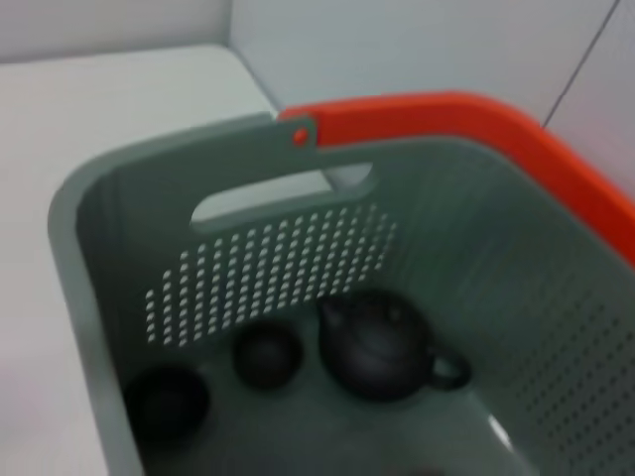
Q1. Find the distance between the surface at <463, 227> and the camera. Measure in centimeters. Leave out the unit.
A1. 39.5

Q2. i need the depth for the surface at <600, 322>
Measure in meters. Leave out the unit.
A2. 0.330

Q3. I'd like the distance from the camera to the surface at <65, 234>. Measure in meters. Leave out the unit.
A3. 0.241

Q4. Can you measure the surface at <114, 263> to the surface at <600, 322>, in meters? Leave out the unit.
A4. 0.258

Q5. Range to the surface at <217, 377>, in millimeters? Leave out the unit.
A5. 403

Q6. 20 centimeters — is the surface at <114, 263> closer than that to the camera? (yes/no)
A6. No.

